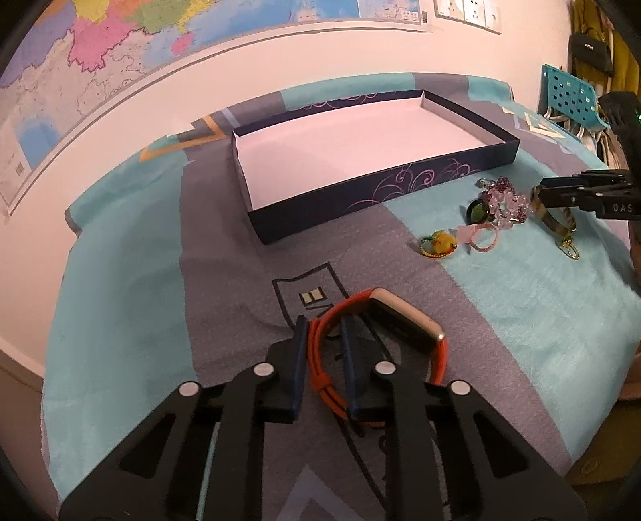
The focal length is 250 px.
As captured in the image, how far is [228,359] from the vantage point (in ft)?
0.415

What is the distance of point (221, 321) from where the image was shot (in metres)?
0.143

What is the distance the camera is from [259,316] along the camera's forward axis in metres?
0.143

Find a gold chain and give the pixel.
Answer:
(569,247)

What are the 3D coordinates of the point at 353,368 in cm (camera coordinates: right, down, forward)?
(1.1, 3.8, 8.0)

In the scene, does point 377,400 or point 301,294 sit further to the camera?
point 301,294

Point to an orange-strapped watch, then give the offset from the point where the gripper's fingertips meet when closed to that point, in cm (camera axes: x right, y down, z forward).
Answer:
(405, 325), offset (4.0, -0.3, -1.9)

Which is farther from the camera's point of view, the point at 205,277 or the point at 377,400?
the point at 205,277

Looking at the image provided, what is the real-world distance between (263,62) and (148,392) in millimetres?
418

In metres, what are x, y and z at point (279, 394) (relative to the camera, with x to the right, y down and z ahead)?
(-0.013, 0.043, 0.069)

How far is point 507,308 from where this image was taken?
12.1 centimetres

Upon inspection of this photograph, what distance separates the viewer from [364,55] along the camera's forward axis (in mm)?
312

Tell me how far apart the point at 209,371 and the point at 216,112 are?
1.146 feet

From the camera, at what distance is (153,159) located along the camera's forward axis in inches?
11.44

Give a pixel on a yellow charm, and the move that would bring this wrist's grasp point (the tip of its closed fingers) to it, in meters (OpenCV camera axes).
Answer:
[439, 243], offset (0.075, -0.045, 0.015)

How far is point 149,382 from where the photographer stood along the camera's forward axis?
11.9cm

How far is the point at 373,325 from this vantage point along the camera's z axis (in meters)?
0.130

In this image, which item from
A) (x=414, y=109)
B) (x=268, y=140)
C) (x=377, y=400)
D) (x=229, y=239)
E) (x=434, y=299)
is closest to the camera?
(x=377, y=400)

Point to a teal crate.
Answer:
(569, 96)

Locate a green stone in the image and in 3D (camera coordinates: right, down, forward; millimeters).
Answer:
(477, 211), at (120, -37, 161)

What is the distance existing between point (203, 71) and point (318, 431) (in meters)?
0.424

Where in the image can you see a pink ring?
[483, 237]

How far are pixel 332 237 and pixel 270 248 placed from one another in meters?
0.045
